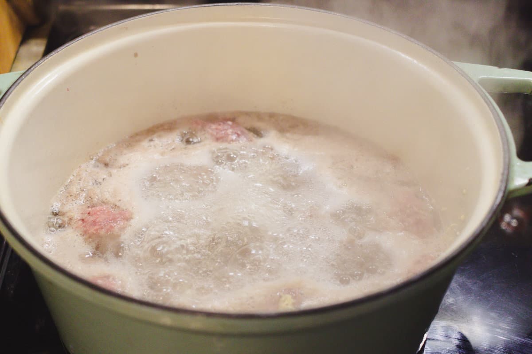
**Question:** Camera-wise, the pink raw meat at (x=225, y=131) or the meat chunk at (x=103, y=226), which is closer? Reply in plain English.
**Answer:** Looking at the pink raw meat at (x=225, y=131) and the meat chunk at (x=103, y=226), the camera sits closer to the meat chunk.

**Question:** Depth of the surface at (x=528, y=225) from the viewer, in millimeters? Reply in plain English.
**Answer:** From the viewpoint of this photo, the surface at (x=528, y=225) is 493 mm away.

**Question:** I'd like the distance from the camera to the surface at (x=140, y=89). In millimeters, please. Reply in plain English.
**Answer:** Looking through the camera, the surface at (x=140, y=89) is about 504 mm away.

**Question:** Estimate the distance between the camera and the surface at (x=162, y=173). In millimeters, please. Reply in plain English.
**Answer:** The z-distance from the camera to the surface at (x=162, y=173) is 493 mm.

**Question:** what's the real distance the meat chunk at (x=103, y=226) to the pink raw meat at (x=225, y=131)
In millimeters, please. Reply in plain English.
**Answer:** From the meat chunk at (x=103, y=226) to the pink raw meat at (x=225, y=131) it is 117 mm.

**Question:** Could you estimate how far the surface at (x=326, y=121) is from the camera, in millimeters? Reply in plain English.
**Answer:** Measured from the camera, the surface at (x=326, y=121) is 532 mm away.

